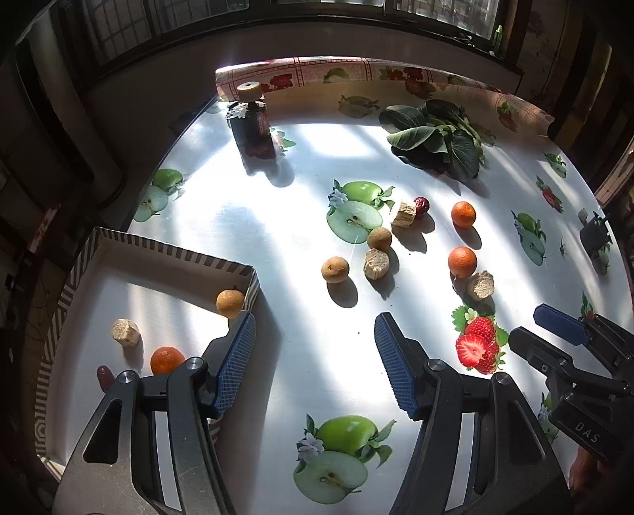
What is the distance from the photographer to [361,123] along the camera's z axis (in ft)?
1.172

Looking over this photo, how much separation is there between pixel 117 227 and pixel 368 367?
172.3 centimetres

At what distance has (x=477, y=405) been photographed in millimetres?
60

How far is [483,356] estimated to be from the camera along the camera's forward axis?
7.27 inches

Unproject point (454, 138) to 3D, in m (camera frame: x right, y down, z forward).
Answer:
(0.221, -0.188, 0.303)

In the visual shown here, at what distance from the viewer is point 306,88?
1.211ft

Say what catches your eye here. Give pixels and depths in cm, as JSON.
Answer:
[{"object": "striped box", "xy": [167, 254], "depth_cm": 21.3}]

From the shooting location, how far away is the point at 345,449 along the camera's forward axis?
0.507ft

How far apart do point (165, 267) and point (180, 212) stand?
0.082m

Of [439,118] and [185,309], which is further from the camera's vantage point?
[439,118]

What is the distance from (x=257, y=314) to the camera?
21.4 centimetres

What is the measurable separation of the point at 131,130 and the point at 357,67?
169.3 cm

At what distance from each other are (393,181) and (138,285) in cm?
32.7

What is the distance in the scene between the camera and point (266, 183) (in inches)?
11.43

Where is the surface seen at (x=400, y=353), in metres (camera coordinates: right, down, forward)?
(0.033, 0.036, 0.085)

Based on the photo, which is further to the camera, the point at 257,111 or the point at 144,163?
the point at 144,163

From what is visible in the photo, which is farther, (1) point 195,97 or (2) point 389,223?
(1) point 195,97

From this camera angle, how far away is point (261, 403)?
6.89 inches
